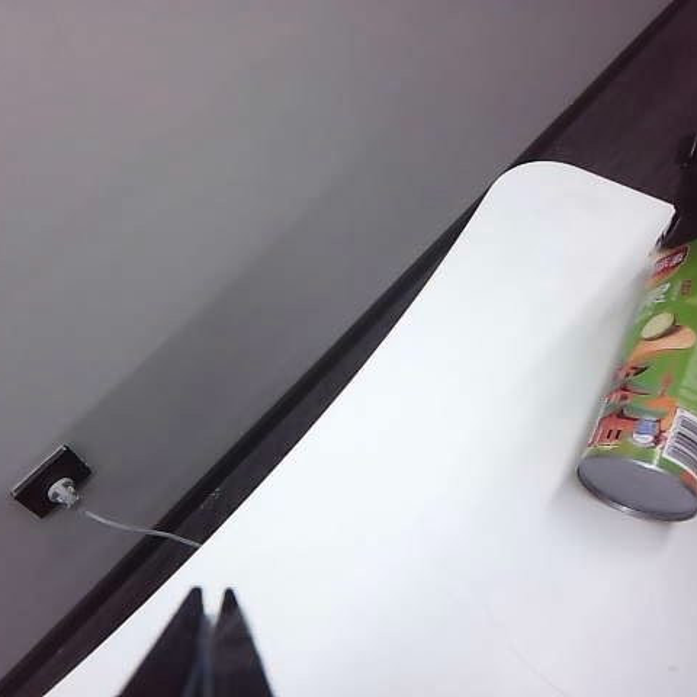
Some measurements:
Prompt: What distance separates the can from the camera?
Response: 14.6 in.

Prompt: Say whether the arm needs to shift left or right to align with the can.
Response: Right.

